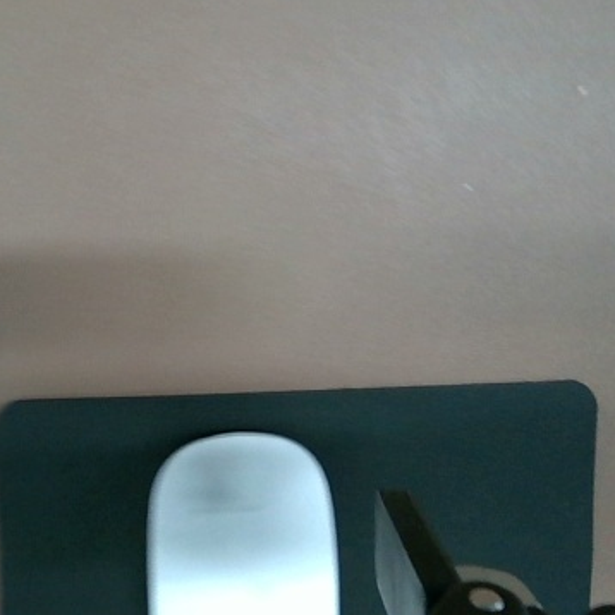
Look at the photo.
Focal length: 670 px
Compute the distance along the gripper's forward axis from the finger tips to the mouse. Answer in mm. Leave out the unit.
42
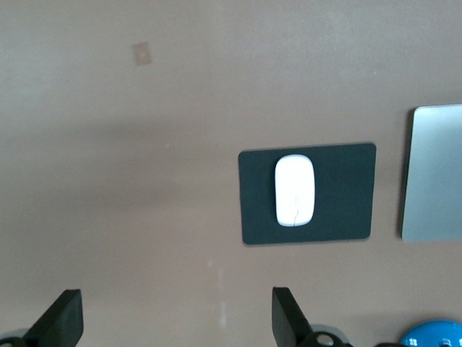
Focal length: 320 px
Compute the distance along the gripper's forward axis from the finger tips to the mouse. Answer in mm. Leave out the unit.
321
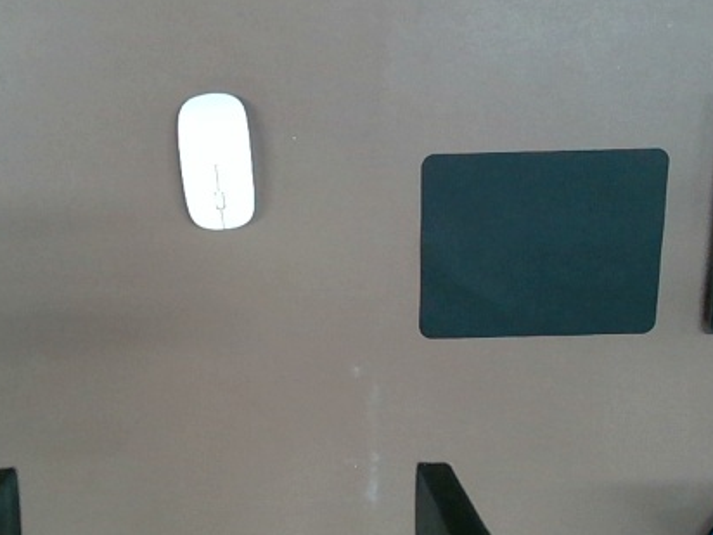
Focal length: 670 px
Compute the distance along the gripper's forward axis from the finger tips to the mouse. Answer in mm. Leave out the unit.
394
